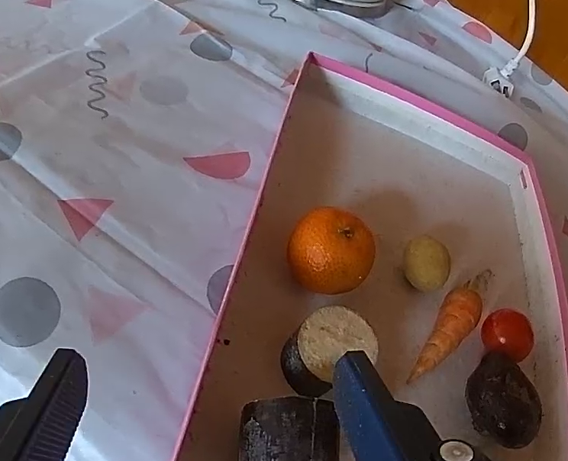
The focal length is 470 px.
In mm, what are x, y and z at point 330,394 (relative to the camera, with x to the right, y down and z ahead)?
(20, 67, 185)

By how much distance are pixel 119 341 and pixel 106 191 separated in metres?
0.077

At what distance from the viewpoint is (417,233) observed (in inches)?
10.47

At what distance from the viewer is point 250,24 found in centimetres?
35.0

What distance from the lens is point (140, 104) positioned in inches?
10.30

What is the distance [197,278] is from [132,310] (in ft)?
0.108

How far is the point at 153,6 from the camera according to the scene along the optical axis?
0.322m

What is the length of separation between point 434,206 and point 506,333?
9.8cm

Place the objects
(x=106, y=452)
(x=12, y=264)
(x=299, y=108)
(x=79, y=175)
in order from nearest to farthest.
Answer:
(x=106, y=452), (x=12, y=264), (x=79, y=175), (x=299, y=108)

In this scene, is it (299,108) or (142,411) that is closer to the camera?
(142,411)

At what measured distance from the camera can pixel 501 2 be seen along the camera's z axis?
466 mm

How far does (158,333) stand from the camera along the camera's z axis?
182 millimetres

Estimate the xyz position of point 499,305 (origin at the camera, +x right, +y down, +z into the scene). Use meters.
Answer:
(0.130, 0.044, 0.256)

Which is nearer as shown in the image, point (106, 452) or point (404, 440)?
point (404, 440)

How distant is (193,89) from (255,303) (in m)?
0.152

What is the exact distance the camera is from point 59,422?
8.5 centimetres

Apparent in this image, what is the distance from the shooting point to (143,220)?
0.212m
